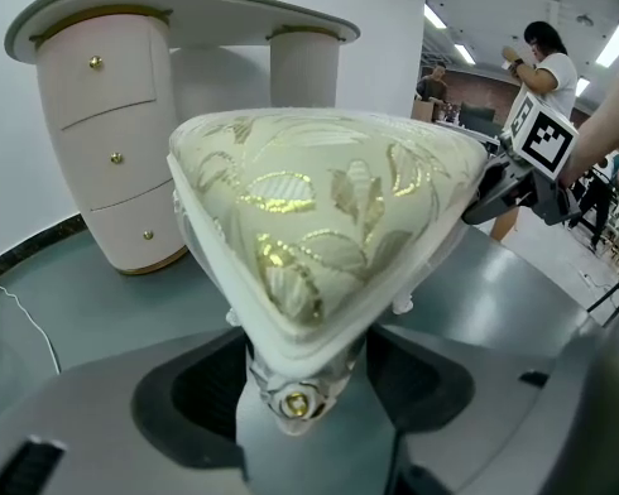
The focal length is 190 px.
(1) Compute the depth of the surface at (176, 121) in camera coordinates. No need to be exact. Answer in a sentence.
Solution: The surface at (176, 121) has a depth from the camera of 18 inches.
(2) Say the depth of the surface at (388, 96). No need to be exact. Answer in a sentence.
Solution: The camera sees the surface at (388, 96) at a depth of 51 inches.
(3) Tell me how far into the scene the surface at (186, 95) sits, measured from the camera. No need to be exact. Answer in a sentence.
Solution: Looking through the camera, the surface at (186, 95) is about 18 inches away.
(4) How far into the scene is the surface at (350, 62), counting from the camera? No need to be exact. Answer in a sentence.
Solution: Seen from the camera, the surface at (350, 62) lies at a depth of 38 inches.
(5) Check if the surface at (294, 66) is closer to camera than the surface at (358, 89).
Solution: yes
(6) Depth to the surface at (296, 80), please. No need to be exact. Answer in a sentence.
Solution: The camera depth at the surface at (296, 80) is 24 inches.
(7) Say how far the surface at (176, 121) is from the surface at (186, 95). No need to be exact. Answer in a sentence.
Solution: The distance separating the surface at (176, 121) and the surface at (186, 95) is roughly 5 inches.
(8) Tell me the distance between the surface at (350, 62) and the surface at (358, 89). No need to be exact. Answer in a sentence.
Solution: The surface at (350, 62) and the surface at (358, 89) are 8 inches apart.
